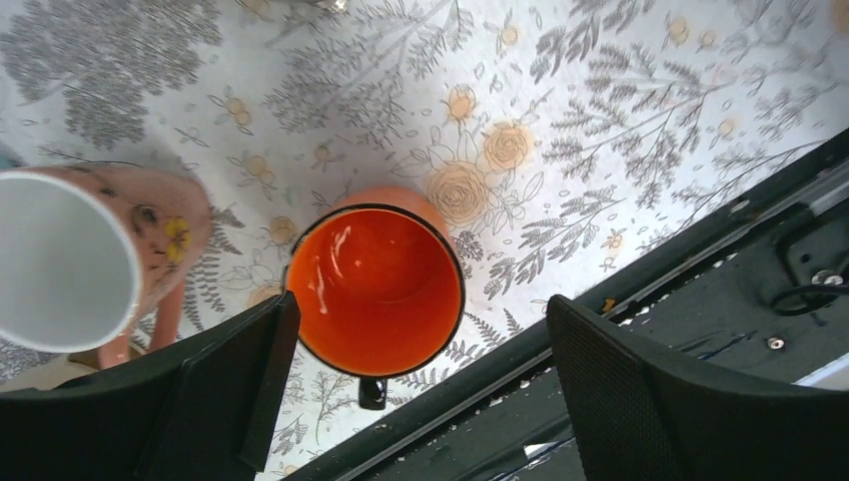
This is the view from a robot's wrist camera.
- As the camera sees it, how much left or right, up or down, and forward or back does the salmon-pink mug located at (70, 261) need to travel to get to the black base rail located at (651, 301)?
- 13.0in right, 1.2in down, 3.8in forward
- Tell me whether the bright orange mug located at (375, 291) is left or right of the black base rail located at (651, 301) in the image.
- Left
